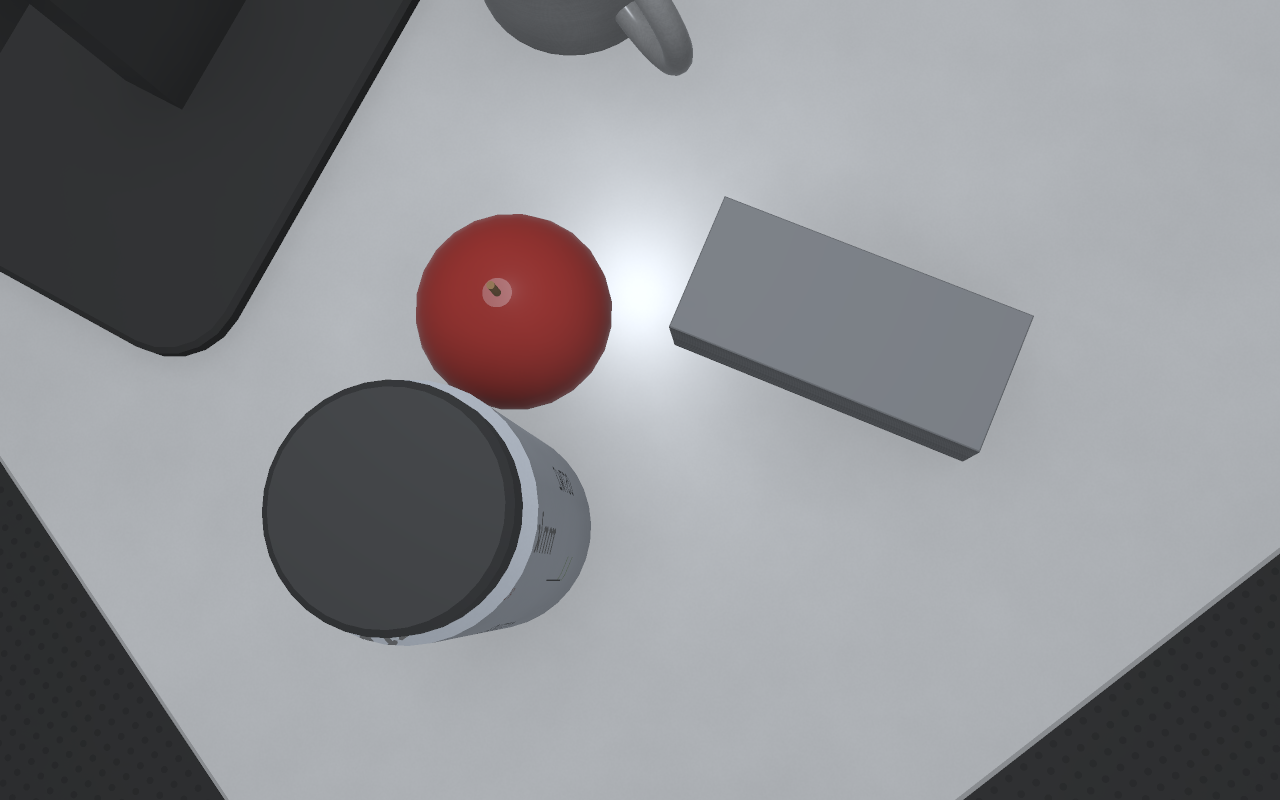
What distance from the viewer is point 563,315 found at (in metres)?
0.401

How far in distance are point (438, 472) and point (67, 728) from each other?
108.8 cm

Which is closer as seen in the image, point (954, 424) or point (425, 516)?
point (425, 516)

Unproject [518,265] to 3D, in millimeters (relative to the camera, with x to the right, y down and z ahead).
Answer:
(-38, -42, 399)

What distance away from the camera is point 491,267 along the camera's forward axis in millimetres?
400

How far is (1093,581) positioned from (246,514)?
291 millimetres

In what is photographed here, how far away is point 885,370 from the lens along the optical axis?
1.345ft

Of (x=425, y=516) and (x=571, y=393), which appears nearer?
(x=425, y=516)

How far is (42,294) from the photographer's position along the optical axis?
46.4 cm

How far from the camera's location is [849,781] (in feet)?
1.398

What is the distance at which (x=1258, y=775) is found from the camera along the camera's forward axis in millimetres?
1139

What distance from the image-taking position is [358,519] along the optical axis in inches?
12.30

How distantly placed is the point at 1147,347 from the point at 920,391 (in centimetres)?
8.9

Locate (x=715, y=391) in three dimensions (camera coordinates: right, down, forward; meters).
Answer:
(0.026, -0.003, 0.448)

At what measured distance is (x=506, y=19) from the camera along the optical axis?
456mm

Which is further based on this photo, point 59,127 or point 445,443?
point 59,127

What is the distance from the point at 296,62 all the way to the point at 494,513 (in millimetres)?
234

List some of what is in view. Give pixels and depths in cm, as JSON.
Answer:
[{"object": "block", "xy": [849, 329], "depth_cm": 41.3}]
